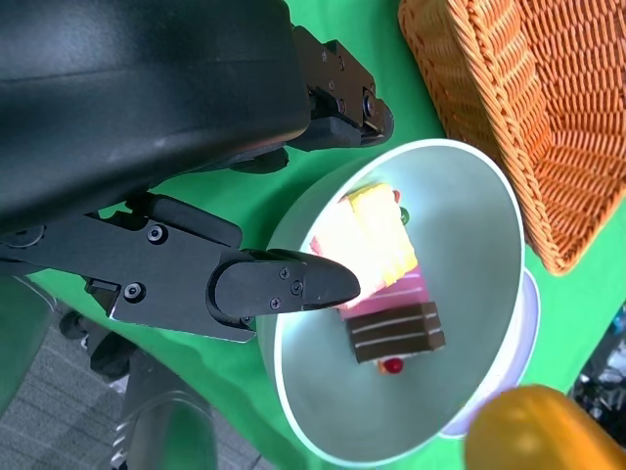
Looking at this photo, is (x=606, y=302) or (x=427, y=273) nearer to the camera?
(x=427, y=273)

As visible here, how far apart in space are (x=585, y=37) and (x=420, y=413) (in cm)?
35.7

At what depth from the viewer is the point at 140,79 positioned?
6.7cm

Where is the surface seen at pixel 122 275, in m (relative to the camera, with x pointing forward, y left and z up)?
(0.093, 0.048, -0.010)

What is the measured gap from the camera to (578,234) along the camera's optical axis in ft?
1.143

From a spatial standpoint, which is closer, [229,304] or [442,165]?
[229,304]

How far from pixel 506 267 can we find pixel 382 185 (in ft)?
0.370

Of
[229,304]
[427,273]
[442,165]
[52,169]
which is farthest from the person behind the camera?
[427,273]

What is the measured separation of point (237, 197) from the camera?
25.6 centimetres

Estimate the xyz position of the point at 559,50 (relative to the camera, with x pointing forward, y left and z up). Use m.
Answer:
(0.356, -0.226, 0.174)

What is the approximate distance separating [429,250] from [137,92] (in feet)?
0.930

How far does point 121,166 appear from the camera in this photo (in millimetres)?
67

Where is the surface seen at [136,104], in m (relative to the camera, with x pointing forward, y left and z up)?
(0.066, 0.032, 0.023)

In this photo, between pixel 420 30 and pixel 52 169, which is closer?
pixel 52 169

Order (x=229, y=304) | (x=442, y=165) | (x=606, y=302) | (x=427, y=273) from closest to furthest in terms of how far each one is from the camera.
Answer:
1. (x=229, y=304)
2. (x=442, y=165)
3. (x=427, y=273)
4. (x=606, y=302)

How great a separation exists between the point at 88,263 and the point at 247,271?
4.2 cm

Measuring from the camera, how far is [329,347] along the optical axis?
29.9 cm

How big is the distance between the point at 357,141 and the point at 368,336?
17.5cm

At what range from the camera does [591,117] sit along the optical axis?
15.08 inches

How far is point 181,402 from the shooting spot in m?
0.438

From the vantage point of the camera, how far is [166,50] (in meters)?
0.070

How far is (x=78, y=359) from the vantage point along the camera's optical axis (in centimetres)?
88.0
